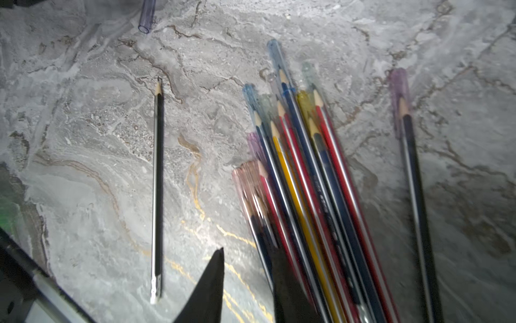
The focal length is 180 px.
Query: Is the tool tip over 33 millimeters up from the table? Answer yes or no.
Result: Yes
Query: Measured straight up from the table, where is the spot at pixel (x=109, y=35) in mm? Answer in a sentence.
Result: Its height is 0 millimeters.
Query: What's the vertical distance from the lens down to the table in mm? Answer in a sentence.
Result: The camera is at 145 millimeters.
